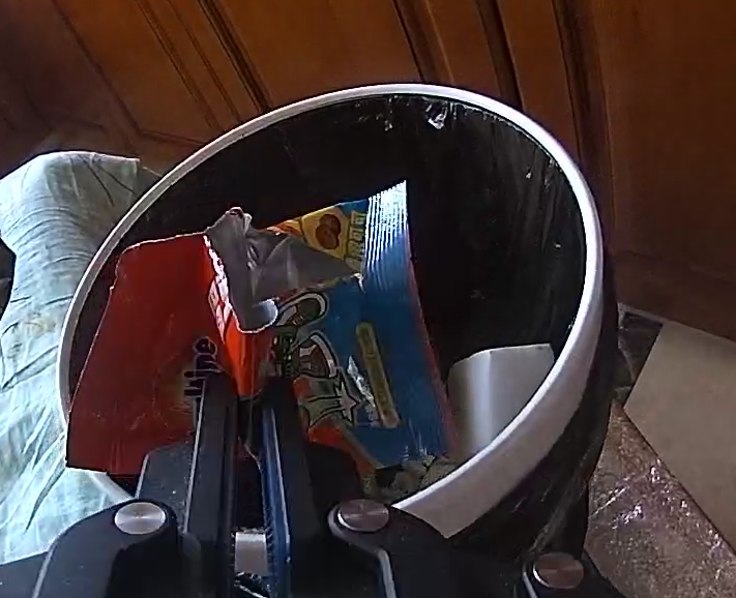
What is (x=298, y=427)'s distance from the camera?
0.356ft

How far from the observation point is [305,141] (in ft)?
0.933

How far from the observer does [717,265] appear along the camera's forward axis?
0.547 m

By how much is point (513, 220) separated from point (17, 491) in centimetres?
23.2

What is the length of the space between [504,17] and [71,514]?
1.542ft

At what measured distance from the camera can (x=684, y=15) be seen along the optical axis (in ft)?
1.261

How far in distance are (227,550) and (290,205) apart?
0.231m

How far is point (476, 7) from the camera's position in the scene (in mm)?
484

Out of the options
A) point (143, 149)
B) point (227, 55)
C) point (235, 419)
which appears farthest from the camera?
point (143, 149)

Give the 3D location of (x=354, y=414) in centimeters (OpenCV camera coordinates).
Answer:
(-0.2, 2.4, 13.0)

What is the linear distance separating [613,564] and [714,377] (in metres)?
0.342

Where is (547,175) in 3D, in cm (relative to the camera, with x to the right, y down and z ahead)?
(6.5, -4.2, 22.1)

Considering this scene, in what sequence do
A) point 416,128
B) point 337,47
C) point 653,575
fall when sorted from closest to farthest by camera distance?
1. point 416,128
2. point 653,575
3. point 337,47

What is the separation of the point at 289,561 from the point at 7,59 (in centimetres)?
161.5

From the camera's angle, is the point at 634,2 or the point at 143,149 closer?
the point at 634,2

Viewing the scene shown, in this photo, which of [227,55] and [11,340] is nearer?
[11,340]

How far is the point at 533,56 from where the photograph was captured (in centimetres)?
49.8

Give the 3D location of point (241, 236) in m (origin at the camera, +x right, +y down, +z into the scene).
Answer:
(-0.026, -0.013, 0.132)

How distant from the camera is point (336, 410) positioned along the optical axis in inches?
5.08

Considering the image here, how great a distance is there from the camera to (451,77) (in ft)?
1.865

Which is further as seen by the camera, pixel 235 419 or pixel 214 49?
pixel 214 49

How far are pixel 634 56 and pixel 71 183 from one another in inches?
17.04

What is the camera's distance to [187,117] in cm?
97.0
